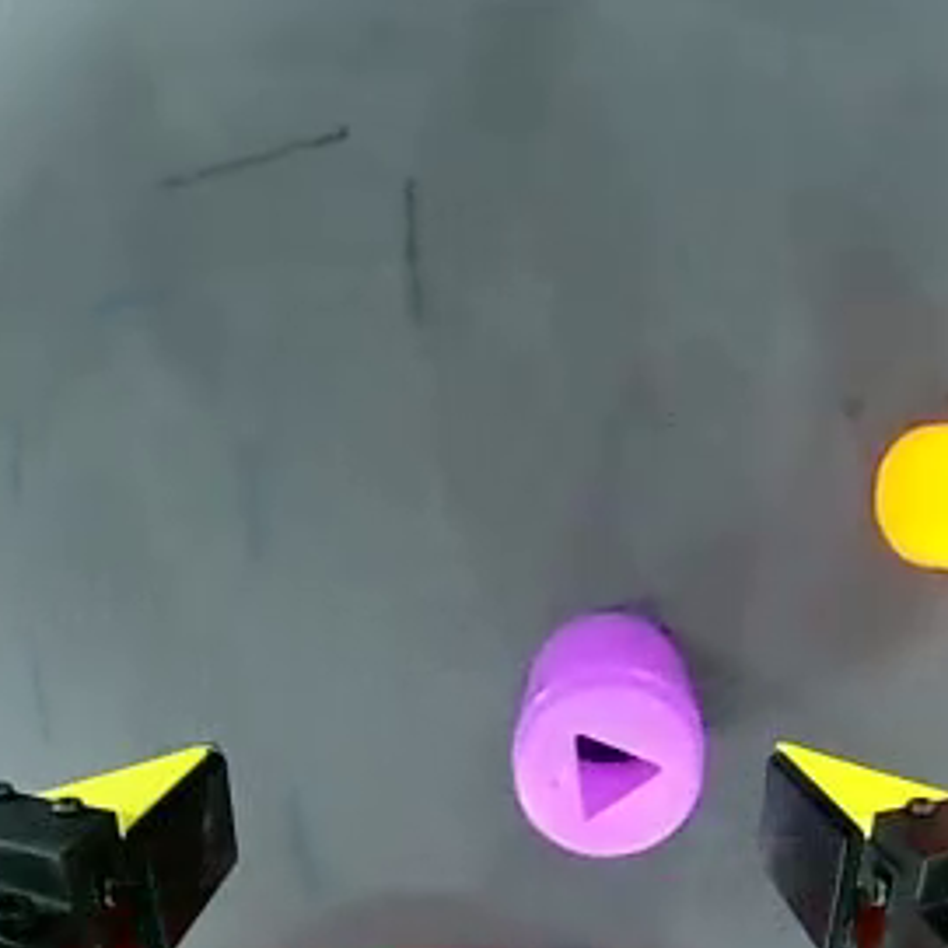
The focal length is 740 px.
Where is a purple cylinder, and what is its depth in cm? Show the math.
Position in the image: (606, 725)
Opposite edges: (515, 734), (704, 734)
Apparent size = 704 - 515 = 189 px
True size ≈ 2.9 cm
Distance from the camera = focal length × true size / apparent size = 740 × 2.9 / 189 = 11.4 cm
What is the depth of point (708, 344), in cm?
15.6
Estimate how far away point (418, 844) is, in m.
0.165
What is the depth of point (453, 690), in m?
0.164
